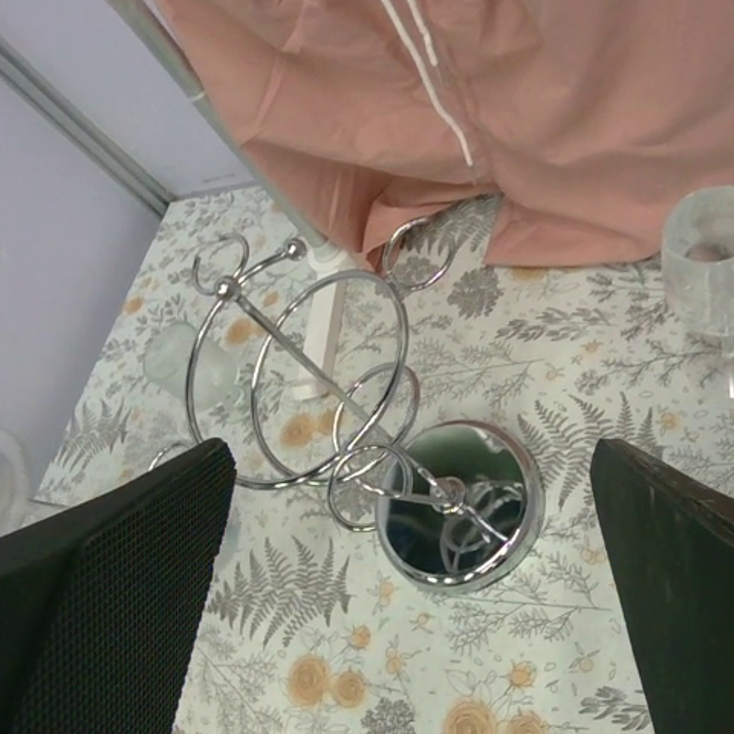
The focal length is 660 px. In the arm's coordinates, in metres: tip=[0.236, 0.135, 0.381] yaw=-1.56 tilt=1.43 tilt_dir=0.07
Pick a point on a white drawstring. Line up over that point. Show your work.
White drawstring: at (402, 34)
Where the gripper would land: (658, 663)
Error right in the image ~ -0.062 m
Error up in the image ~ 0.372 m
Image right, in the arm's axes = (cos(yaw), sin(yaw)) = (cos(-1.56), sin(-1.56)) = (0.011, -1.000)
Image up, in the arm's axes = (-sin(yaw), cos(yaw)) = (1.000, 0.011)
Move = error right * image right + error up * image up = -0.062 * (0.011, -1.000) + 0.372 * (1.000, 0.011) = (0.371, 0.066) m
New position = tip + move = (0.236, 0.135) + (0.371, 0.066) = (0.607, 0.201) m
Length of the move = sqrt(0.371**2 + 0.066**2) = 0.377 m
Lined up to begin with (within 0.02 m)? 0.377 >= 0.02, so no
